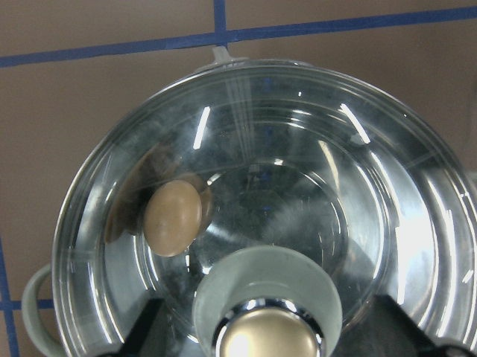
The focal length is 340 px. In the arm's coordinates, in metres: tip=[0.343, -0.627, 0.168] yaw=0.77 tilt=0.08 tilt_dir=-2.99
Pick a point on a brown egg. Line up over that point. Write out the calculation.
Brown egg: at (173, 215)
Going straight down, the gripper lands at: (266, 305)
Offset right in the image ≈ -0.066 m
Offset up in the image ≈ 0.029 m
Image right, in the arm's axes = (cos(yaw), sin(yaw)) = (cos(0.77), sin(0.77)) = (0.718, 0.696)
Image up, in the arm's axes = (-sin(yaw), cos(yaw)) = (-0.696, 0.718)
Move = offset right × image right + offset up × image up = -0.066 × (0.718, 0.696) + 0.029 × (-0.696, 0.718) = (-0.068, -0.025) m
Target = tip + move = (0.343, -0.627) + (-0.068, -0.025) = (0.275, -0.652) m
Distance to move = √((-0.068)² + (-0.025)²) = 0.072 m
Lined up already (within 0.02 m)? 0.072 ≥ 0.02, so no
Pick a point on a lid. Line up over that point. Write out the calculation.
Lid: at (299, 158)
Going straight down, the gripper lands at: (266, 305)
Offset right in the image ≈ 0.027 m
Offset up in the image ≈ 0.070 m
Image right, in the arm's axes = (cos(yaw), sin(yaw)) = (cos(0.77), sin(0.77)) = (0.718, 0.696)
Image up, in the arm's axes = (-sin(yaw), cos(yaw)) = (-0.696, 0.718)
Move = offset right × image right + offset up × image up = 0.027 × (0.718, 0.696) + 0.070 × (-0.696, 0.718) = (-0.029, 0.069) m
Target = tip + move = (0.343, -0.627) + (-0.029, 0.069) = (0.314, -0.558) m
Distance to move = √((-0.029)² + 0.069²) = 0.075 m
Lined up already (within 0.02 m)? 0.075 ≥ 0.02, so no
